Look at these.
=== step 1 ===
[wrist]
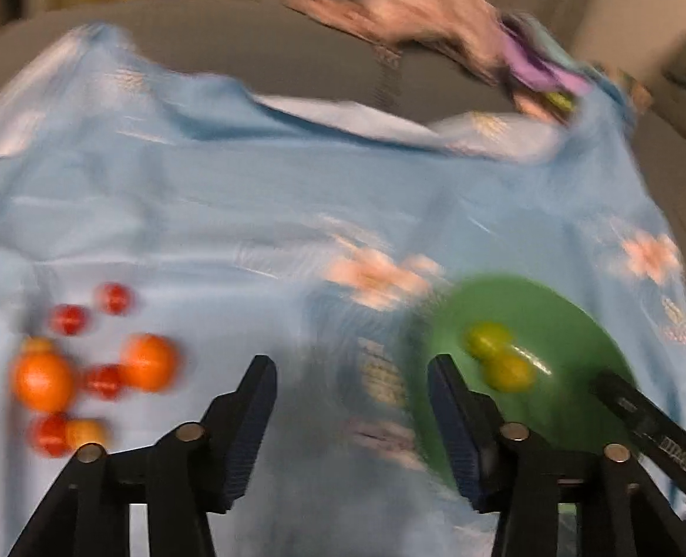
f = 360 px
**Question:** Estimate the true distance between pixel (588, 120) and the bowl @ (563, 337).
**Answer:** 0.463 meters

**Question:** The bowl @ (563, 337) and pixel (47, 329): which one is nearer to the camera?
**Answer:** Pixel (47, 329)

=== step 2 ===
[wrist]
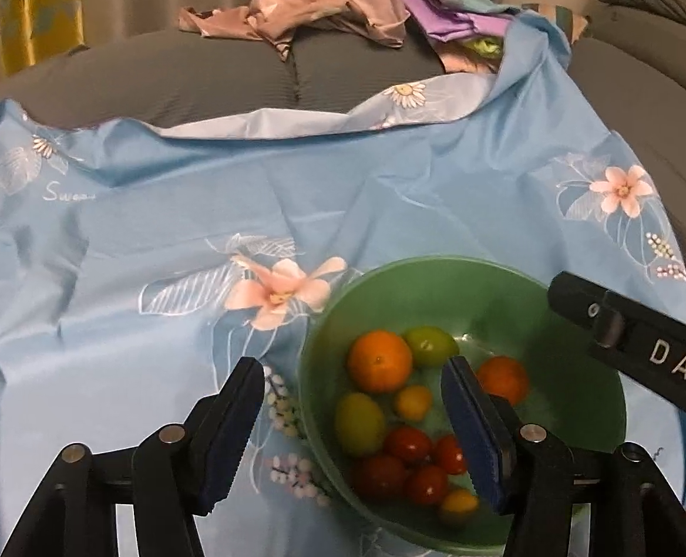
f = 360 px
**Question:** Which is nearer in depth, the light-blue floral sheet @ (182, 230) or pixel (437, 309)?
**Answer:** Pixel (437, 309)

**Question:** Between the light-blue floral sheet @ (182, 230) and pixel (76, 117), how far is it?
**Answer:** 0.249 meters

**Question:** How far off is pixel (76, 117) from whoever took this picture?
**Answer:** 0.356 meters

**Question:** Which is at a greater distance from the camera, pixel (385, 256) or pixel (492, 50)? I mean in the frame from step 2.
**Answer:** Pixel (492, 50)

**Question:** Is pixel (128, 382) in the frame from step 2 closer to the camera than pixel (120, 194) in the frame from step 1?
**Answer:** Yes

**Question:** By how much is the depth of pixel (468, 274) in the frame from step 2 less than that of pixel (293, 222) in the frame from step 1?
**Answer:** 0.116 meters

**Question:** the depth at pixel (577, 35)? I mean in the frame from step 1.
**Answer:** 0.922 meters

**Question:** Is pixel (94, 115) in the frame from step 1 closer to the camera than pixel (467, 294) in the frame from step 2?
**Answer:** No

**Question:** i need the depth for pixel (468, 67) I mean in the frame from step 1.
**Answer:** 0.521 meters

